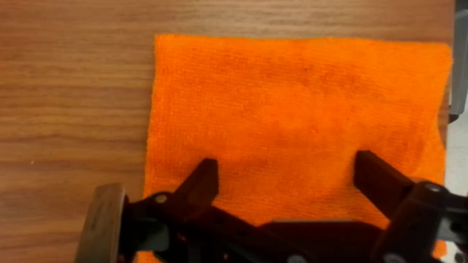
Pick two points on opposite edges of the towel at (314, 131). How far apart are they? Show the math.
True size ≈ 17.0 cm
Opposite edges: (148, 127), (441, 135)
Size in pixels = sqrt((441 - 148)^2 + (135 - 127)^2) = 293 px
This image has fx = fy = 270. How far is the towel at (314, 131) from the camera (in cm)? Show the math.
Distance = focal length * true size / size in pixels = 270 * 17.0 / 293 = 15.7 cm
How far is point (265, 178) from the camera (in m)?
0.155
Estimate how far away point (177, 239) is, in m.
0.107
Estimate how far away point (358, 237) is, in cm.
9.0
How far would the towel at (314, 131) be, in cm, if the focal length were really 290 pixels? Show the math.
Distance = focal length * true size / size in pixels = 290 * 17.0 / 293 = 16.8 cm
